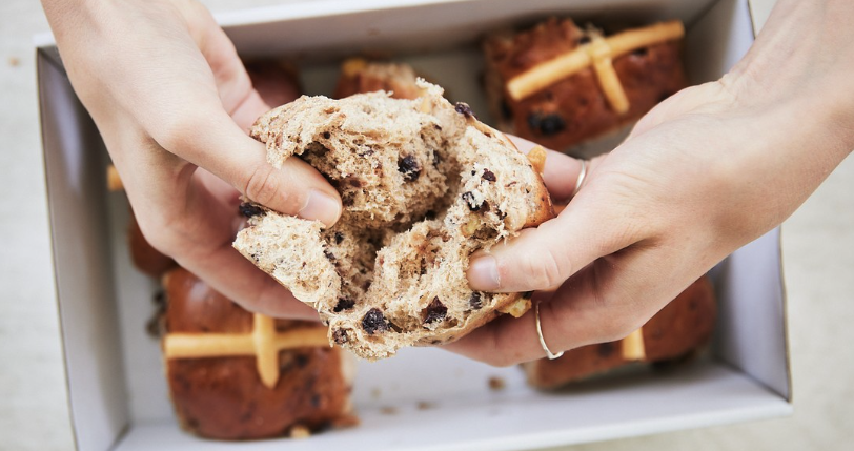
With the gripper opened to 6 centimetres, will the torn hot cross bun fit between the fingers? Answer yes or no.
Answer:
No.
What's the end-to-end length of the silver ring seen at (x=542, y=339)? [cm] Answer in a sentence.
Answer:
At full length, the silver ring seen at (x=542, y=339) measures close to 2.1 centimetres.
